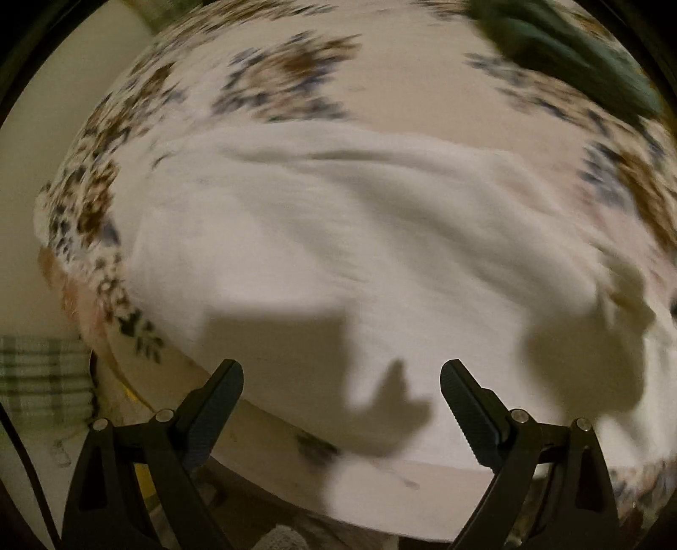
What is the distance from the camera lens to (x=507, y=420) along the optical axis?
0.057 meters

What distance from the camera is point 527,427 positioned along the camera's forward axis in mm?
50

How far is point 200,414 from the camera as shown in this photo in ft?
0.208

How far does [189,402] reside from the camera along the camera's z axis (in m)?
0.067

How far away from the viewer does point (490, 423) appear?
5.9 centimetres

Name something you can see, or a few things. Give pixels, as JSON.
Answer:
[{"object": "green plaid cloth", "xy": [42, 376]}, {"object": "floral cover", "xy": [279, 81]}, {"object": "dark green garment", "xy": [562, 46]}]
